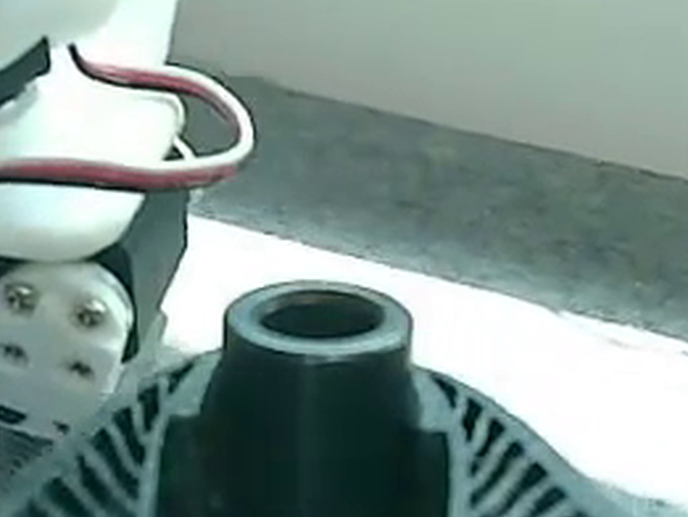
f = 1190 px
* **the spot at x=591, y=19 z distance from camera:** 45.1 cm
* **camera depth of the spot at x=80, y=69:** 18.8 cm
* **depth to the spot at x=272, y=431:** 11.8 cm
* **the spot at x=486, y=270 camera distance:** 40.2 cm
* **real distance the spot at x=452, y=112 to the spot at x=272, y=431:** 38.3 cm
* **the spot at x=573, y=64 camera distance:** 46.2 cm
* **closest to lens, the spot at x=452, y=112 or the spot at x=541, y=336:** the spot at x=541, y=336
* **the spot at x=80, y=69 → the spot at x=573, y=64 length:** 30.8 cm
